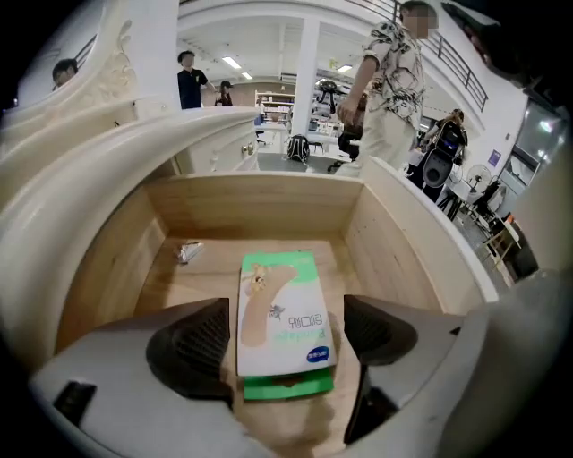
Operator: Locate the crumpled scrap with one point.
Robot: [188, 252]
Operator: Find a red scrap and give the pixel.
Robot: I don't see a red scrap.
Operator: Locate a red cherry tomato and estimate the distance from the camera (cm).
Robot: This photo doesn't show any red cherry tomato.
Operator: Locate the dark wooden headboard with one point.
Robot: The camera can't see the dark wooden headboard from here.
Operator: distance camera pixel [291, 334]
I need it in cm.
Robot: 7.3 centimeters
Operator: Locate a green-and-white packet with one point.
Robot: [277, 295]
